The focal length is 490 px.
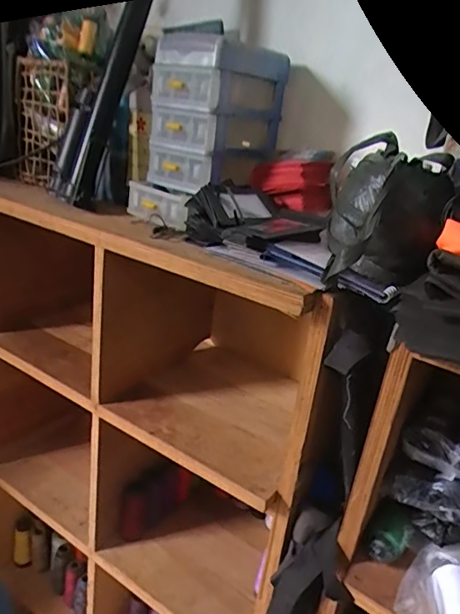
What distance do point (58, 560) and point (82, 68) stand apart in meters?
1.038

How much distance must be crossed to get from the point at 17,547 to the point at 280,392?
793 mm

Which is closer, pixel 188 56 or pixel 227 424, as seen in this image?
pixel 188 56

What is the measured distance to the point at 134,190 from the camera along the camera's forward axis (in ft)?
2.485

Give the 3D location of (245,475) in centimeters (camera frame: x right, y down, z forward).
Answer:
(2.2, 23.6, 68.9)

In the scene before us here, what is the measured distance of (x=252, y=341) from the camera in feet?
3.561

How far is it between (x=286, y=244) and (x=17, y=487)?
828mm

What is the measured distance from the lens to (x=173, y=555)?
3.045 ft

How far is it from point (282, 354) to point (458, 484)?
1.925 ft

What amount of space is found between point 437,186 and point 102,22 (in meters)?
0.651

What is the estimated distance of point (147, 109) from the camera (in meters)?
0.782

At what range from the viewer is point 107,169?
32.85 inches

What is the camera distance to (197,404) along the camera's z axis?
2.749ft

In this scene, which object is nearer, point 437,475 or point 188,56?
point 437,475

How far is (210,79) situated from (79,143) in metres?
0.237

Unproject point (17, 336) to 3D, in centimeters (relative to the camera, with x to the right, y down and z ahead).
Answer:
(-41.5, 5.8, 95.6)

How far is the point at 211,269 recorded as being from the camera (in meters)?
0.616

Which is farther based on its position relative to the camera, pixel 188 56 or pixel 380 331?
pixel 188 56

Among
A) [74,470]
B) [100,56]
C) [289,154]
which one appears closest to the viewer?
[289,154]

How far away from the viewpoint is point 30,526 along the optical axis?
1.167m

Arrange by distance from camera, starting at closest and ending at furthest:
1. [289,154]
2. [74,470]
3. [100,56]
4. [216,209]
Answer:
[216,209], [289,154], [100,56], [74,470]

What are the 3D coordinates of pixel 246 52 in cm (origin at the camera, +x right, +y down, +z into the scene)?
(2.3, -35.6, 68.8)

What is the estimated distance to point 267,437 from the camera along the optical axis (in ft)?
2.503
